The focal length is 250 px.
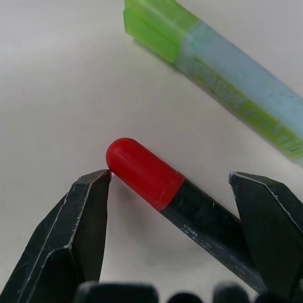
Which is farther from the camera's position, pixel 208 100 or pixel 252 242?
pixel 208 100

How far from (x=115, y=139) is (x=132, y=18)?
0.058 m

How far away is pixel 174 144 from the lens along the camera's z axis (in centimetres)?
12.1

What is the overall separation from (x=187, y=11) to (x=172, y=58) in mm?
22

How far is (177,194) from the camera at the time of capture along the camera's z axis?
101 millimetres

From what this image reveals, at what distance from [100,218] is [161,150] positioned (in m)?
0.046

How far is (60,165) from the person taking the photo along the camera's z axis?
113mm

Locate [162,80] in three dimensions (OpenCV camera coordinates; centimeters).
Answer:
(0.6, -3.7, 12.9)

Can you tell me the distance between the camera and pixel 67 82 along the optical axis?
12.4 centimetres

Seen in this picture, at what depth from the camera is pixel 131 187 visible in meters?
0.107

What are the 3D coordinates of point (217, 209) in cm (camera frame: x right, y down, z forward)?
(2.7, 2.4, 10.0)

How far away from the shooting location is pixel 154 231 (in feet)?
0.361

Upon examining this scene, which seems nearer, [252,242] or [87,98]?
[252,242]

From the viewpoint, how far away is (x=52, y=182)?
111mm

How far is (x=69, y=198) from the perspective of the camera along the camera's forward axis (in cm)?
7.2

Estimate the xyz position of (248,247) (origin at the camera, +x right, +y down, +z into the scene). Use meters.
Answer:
(0.036, 0.036, 0.091)

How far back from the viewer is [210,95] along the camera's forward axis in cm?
12.8

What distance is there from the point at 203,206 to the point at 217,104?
56 millimetres

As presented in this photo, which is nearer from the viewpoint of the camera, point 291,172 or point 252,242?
point 252,242

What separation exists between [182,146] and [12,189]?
80 millimetres

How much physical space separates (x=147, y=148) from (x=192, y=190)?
3.1 centimetres
